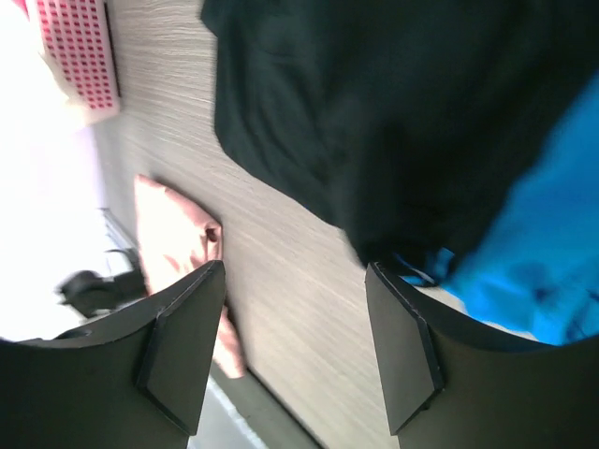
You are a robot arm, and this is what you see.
The gripper needs to line up with the blue cloth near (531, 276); what side-to-side move does that take? -> Relative to the jaws, the side-to-side position of the blue cloth is 9.5 cm to the right.
